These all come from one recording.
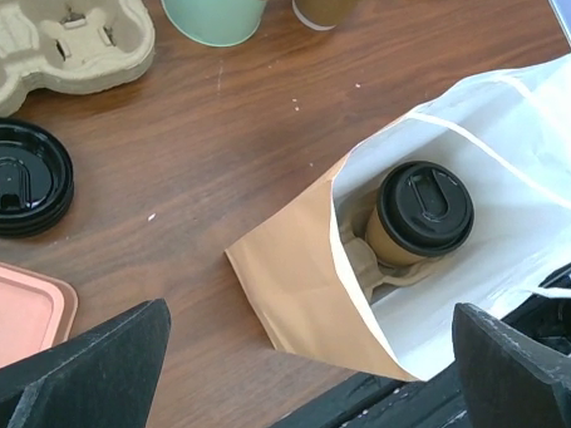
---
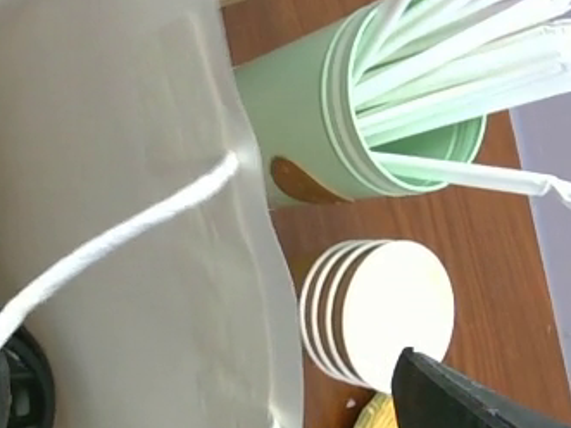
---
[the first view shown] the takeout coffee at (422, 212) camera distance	40.5 centimetres.
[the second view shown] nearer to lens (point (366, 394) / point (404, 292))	Point (404, 292).
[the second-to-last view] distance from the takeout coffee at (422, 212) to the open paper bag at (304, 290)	13.9 centimetres.
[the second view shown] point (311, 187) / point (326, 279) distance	5.5 centimetres.
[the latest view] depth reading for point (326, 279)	39.8 centimetres.
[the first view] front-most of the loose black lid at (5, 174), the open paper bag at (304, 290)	The open paper bag.
